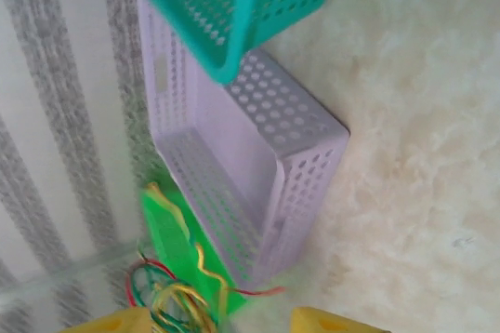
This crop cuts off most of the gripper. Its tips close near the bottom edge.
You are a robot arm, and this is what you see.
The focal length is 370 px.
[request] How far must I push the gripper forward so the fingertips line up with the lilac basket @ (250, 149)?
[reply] 15.6 inches.
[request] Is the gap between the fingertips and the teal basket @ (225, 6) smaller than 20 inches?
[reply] Yes.
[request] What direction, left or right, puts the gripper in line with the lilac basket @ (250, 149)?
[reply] Right.
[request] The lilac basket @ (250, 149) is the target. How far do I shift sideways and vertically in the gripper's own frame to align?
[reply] Right 1.7 inches, then down 3.8 inches.
